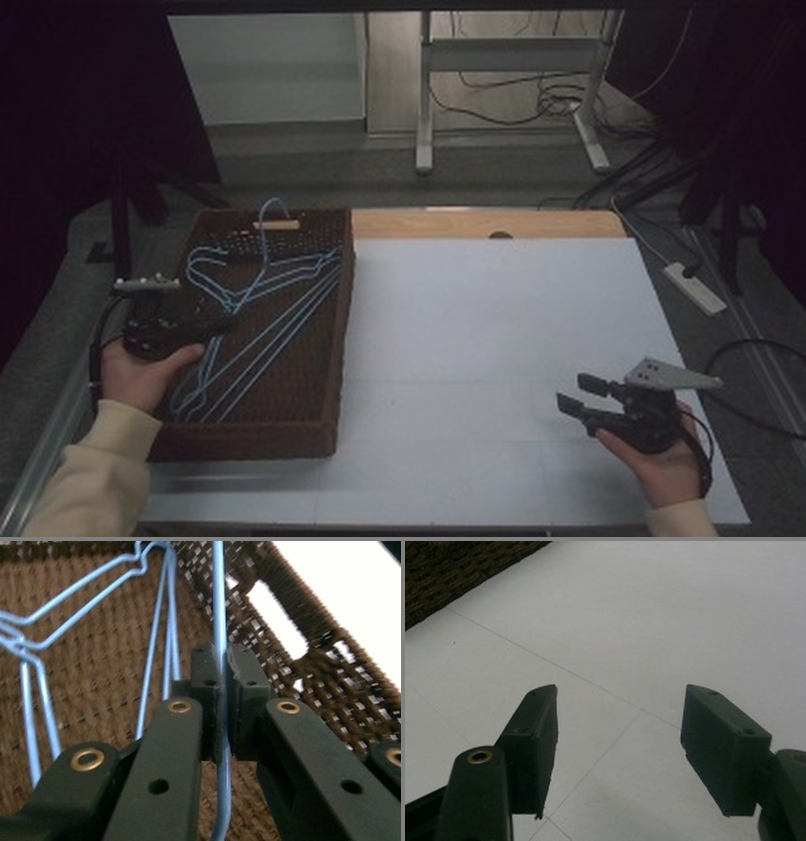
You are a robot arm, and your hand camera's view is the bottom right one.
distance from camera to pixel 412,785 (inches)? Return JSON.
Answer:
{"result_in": 7.3}
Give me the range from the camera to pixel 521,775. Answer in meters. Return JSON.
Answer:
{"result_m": 0.074}
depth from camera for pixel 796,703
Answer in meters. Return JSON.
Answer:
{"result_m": 0.186}
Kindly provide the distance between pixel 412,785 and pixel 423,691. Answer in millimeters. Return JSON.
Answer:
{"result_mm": 92}
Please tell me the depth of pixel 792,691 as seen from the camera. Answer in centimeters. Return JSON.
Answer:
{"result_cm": 19.3}
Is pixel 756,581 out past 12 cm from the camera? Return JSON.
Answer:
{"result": true}
